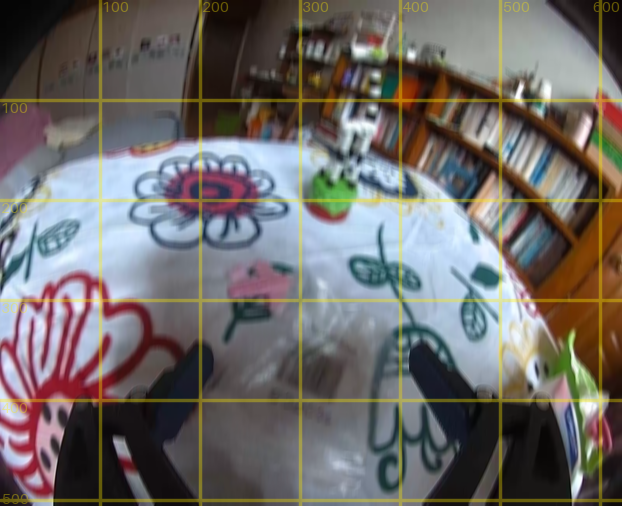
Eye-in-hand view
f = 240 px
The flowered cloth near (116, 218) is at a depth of 149 mm.
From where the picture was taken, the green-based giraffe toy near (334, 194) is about 201 mm away.
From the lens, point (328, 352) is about 135 mm away.
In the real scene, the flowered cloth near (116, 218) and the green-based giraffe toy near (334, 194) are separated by 194 mm, point to point.
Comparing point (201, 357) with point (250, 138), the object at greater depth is point (250, 138).
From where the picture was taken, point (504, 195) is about 665 mm away.
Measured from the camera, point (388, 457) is 101 mm away.
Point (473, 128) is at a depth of 683 mm.
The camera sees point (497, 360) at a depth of 168 mm.
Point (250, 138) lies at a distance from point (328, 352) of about 2562 mm.
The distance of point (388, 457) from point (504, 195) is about 977 mm.
